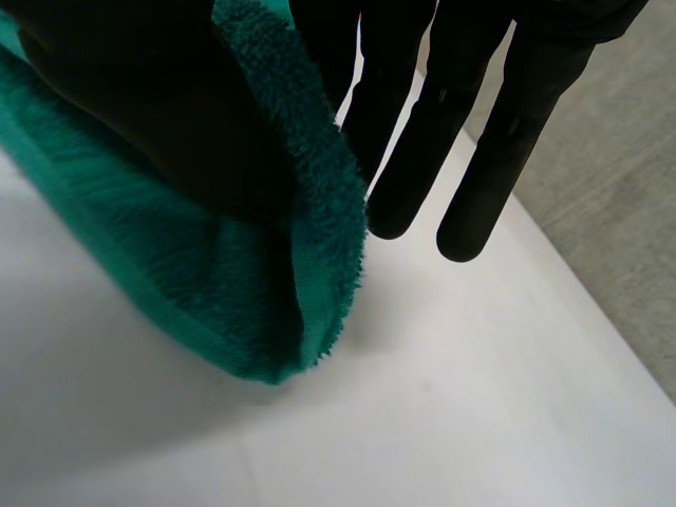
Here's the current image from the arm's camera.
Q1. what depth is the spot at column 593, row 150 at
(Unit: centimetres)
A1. 54.2 cm.

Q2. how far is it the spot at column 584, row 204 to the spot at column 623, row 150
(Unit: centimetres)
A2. 7.8 cm.

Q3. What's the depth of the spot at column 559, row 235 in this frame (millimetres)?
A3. 563 mm.

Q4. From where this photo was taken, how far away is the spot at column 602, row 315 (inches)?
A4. 19.8 in.

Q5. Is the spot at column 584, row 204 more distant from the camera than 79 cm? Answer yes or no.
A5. No.

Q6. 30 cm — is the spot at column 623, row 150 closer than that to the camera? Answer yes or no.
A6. No.

